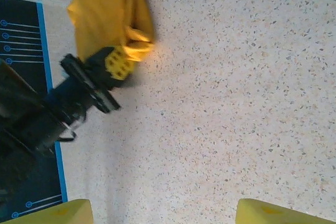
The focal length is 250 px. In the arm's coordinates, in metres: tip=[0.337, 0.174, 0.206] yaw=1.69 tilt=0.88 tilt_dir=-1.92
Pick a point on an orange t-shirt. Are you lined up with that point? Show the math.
Orange t-shirt: pixel (106, 11)
Spot straight below the gripper: (317, 141)
Error right in the image: about -0.313 m
Error up in the image: about 0.187 m
Image right, in the arm's axes = (cos(yaw), sin(yaw)) = (cos(1.69), sin(1.69)) = (-0.119, 0.993)
Image up, in the arm's axes = (-sin(yaw), cos(yaw)) = (-0.993, -0.119)
Move = error right * image right + error up * image up = -0.313 * (-0.119, 0.993) + 0.187 * (-0.993, -0.119) = (-0.148, -0.333) m
Target = tip + move = (0.337, 0.174) + (-0.148, -0.333) = (0.189, -0.159) m
Length of the move = sqrt((-0.148)^2 + (-0.333)^2) = 0.364 m
Lined up (within 0.02 m)? 0.364 >= 0.02, so no
